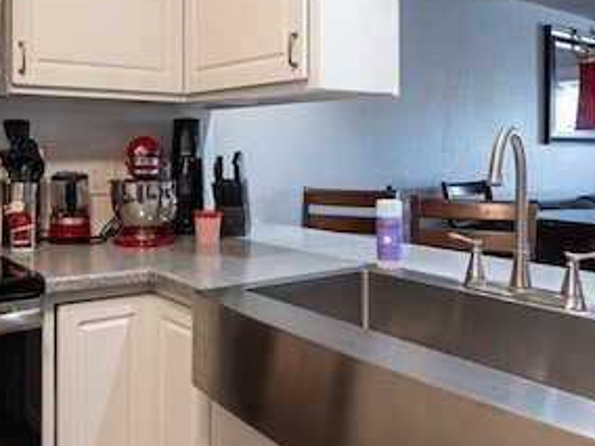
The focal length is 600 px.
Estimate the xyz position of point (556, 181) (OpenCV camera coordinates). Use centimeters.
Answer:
(200, -38, 520)

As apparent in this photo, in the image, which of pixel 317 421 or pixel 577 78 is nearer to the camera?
pixel 317 421

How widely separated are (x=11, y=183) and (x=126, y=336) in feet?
2.05

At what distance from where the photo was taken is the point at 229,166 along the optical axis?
2.64 meters

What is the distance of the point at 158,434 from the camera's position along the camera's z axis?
1.59m

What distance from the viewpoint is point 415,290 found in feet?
5.14

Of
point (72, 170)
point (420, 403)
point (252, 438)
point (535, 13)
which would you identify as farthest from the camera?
point (535, 13)

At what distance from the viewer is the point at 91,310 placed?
1471 mm

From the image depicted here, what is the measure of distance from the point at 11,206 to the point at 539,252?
233 cm

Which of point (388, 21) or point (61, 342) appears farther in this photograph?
point (388, 21)

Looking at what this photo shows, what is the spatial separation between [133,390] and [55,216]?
655mm

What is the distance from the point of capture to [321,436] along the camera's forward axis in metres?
1.02

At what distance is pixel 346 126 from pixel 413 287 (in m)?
1.90

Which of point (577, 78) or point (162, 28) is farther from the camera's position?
point (577, 78)

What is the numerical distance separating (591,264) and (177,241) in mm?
1850

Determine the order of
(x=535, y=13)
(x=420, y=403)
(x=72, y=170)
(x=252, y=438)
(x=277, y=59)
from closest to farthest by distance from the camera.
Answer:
(x=420, y=403), (x=252, y=438), (x=277, y=59), (x=72, y=170), (x=535, y=13)

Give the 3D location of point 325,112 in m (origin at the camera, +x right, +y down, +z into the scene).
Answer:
(0.13, -0.60, 3.19)

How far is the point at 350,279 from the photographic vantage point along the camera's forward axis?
164 centimetres

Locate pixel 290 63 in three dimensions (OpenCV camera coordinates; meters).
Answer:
(-0.03, -0.43, 1.57)

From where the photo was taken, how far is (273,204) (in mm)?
2948

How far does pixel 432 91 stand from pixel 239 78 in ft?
8.06

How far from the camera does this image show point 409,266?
172cm

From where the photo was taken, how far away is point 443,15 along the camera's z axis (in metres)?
3.91
